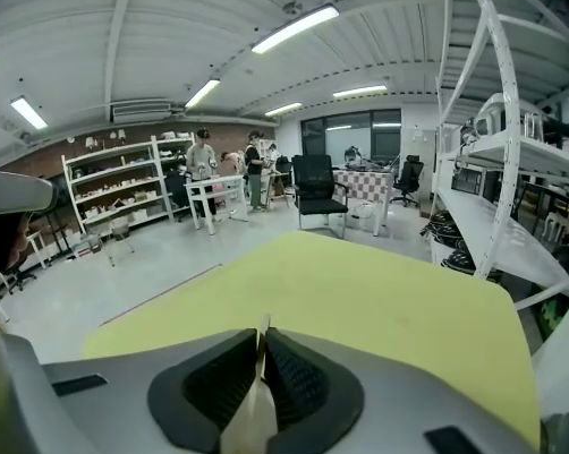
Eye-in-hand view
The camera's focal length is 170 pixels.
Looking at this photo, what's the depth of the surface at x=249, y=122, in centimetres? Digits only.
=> 498.4
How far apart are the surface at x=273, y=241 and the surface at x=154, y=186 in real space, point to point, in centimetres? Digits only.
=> 425.1
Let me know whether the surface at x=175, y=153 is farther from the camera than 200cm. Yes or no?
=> yes
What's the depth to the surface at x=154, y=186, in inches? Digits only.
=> 131.3
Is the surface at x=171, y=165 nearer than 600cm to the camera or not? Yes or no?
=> yes
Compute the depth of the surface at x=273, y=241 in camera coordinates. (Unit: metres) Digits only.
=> 0.488
